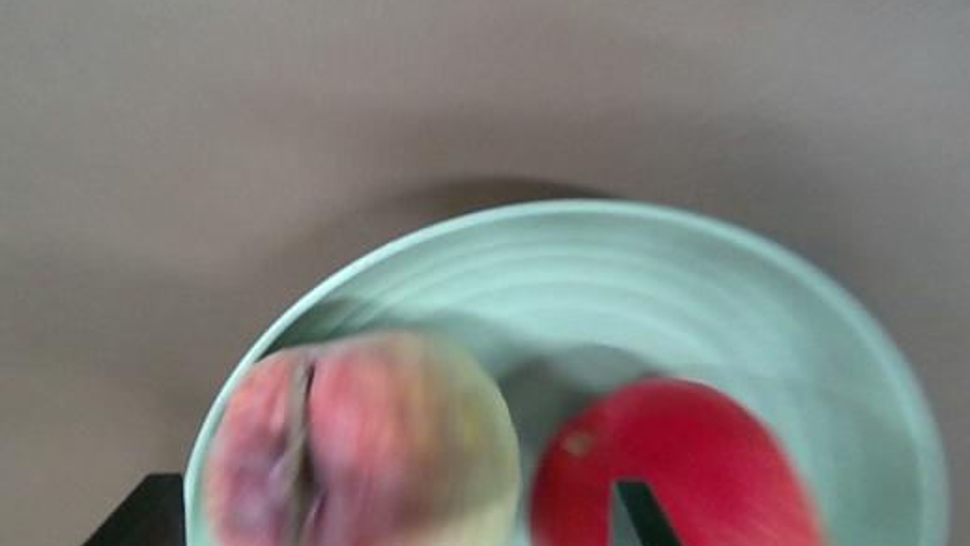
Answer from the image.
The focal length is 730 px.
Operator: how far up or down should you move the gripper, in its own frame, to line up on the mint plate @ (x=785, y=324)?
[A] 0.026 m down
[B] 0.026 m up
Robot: [B] 0.026 m up
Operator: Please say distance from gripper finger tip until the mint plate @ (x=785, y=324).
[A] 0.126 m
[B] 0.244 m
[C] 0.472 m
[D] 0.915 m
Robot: [A] 0.126 m
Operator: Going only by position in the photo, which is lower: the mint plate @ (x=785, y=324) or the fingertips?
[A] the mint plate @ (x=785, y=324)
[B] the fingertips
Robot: [B] the fingertips
